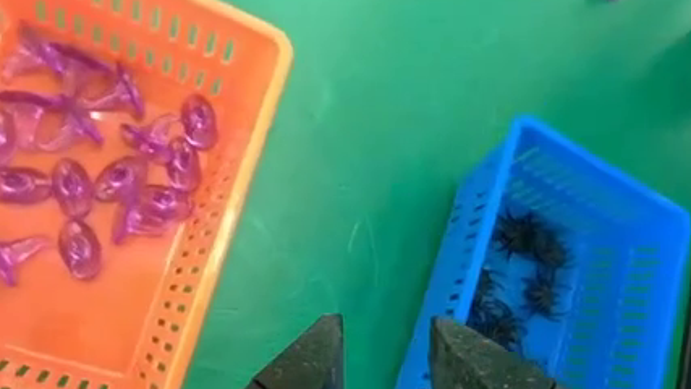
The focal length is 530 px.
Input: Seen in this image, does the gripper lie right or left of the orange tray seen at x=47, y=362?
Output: right
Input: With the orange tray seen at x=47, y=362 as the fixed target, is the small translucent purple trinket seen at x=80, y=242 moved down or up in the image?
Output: down
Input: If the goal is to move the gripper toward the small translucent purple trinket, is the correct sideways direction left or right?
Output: left
